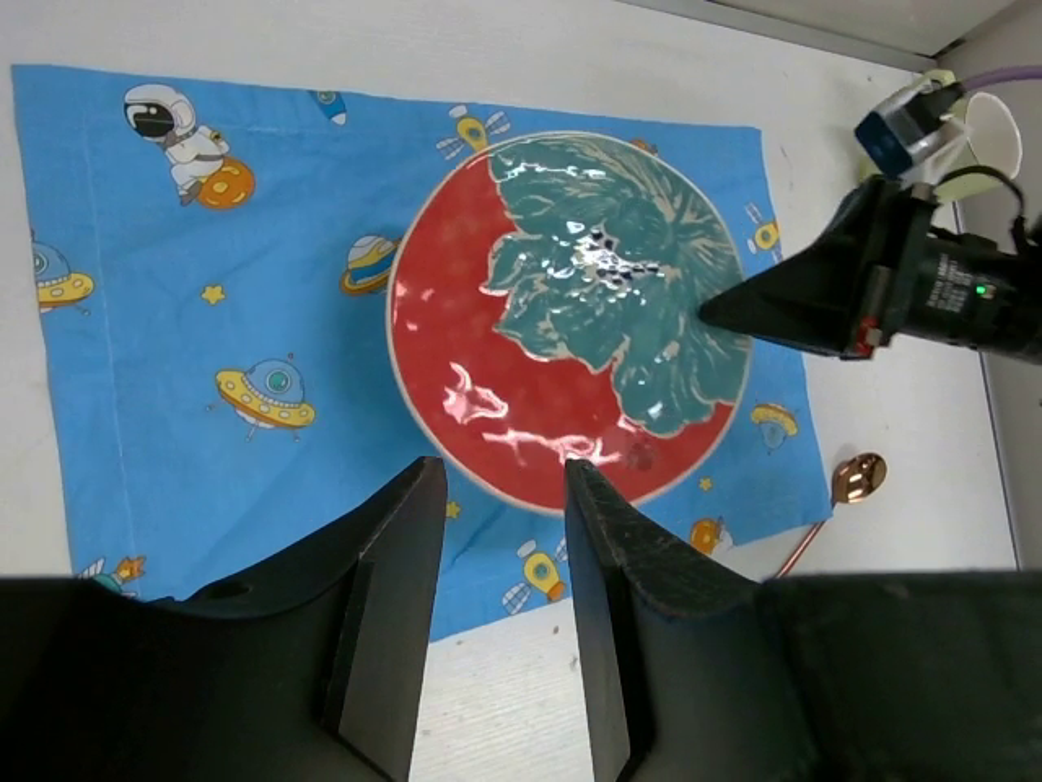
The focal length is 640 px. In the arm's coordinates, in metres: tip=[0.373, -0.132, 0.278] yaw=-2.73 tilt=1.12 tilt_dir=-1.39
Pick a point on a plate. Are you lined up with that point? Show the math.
Plate: pixel (559, 264)
Going straight down, the gripper lands at: (329, 498)
Offset right in the picture ≈ 0.102 m
Offset up in the picture ≈ 0.126 m
Picture right, in the arm's axes = (cos(yaw), sin(yaw)) = (cos(-2.73), sin(-2.73)) = (-0.916, -0.400)
Picture up, in the arm's axes = (-sin(yaw), cos(yaw)) = (0.400, -0.916)
Move = offset right × picture right + offset up × picture up = 0.102 × (-0.916, -0.400) + 0.126 × (0.400, -0.916) = (-0.043, -0.156) m
Target = tip + move = (0.373, -0.132) + (-0.043, -0.156) = (0.330, -0.288) m
Length of the move = √((-0.043)² + (-0.156)²) = 0.162 m
Lined up (within 0.02 m)? 0.162 ≥ 0.02, so no
